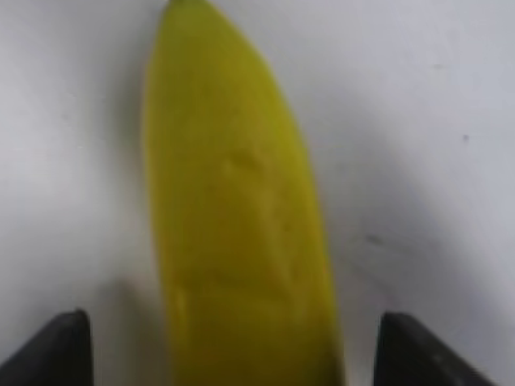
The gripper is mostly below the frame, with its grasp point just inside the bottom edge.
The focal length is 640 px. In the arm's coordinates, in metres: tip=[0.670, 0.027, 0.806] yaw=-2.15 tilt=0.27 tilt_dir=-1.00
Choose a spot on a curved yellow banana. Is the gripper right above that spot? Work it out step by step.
Curved yellow banana: at (245, 276)
Spot straight below the gripper: (233, 376)
Gap right in the picture ≈ 0.000 m
Gap up in the picture ≈ 0.022 m
Picture right, in the arm's axes = (cos(yaw), sin(yaw)) = (cos(-2.15), sin(-2.15)) = (-0.547, -0.837)
Picture up, in the arm's axes = (-sin(yaw), cos(yaw)) = (0.837, -0.547)
Move = gap right × picture right + gap up × picture up = 0.000 × (-0.547, -0.837) + 0.022 × (0.837, -0.547) = (0.018, -0.012) m
New position = tip + move = (0.670, 0.027) + (0.018, -0.012) = (0.688, 0.015) m
Length of the move = √(0.018² + (-0.012)²) = 0.022 m
Lined up (within 0.02 m)? 0.022 ≥ 0.02, so no
